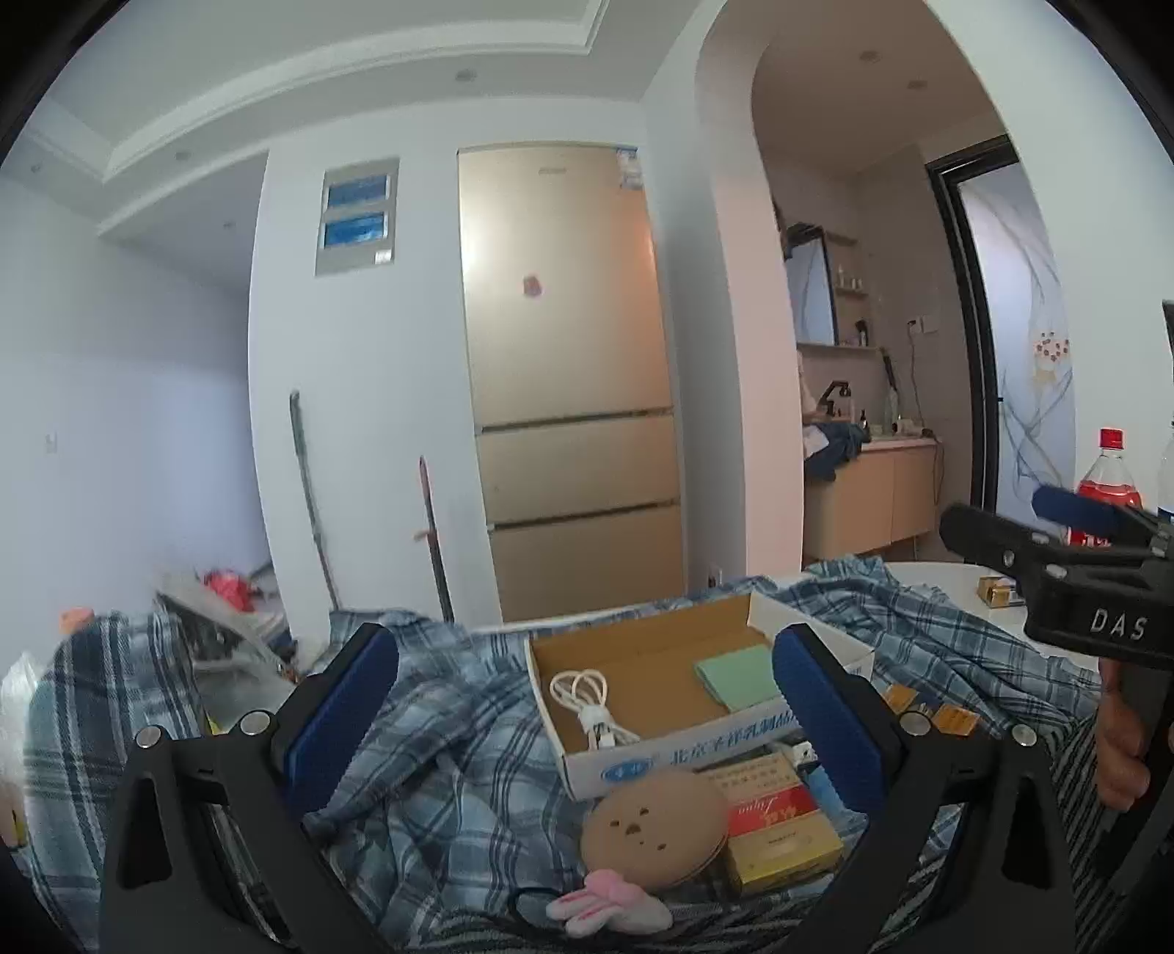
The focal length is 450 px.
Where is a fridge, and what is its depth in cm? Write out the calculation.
Location: (564, 326)
Edges: (471, 388), (667, 365)
Size in the image = √((667 - 471)² + (388 - 365)²) = 197 px
Real size ≈ 51.2 cm
Distance = focal length · real size / size in the image = 450 · 51.2 / 197 = 117.0 cm
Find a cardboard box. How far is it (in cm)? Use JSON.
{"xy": [658, 697], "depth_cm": 34.3}
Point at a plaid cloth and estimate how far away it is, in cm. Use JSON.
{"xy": [450, 809], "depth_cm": 22.7}
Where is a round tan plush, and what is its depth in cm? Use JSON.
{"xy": [658, 829], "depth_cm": 18.2}
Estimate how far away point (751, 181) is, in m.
1.193
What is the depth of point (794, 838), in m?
0.160
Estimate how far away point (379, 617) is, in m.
0.440
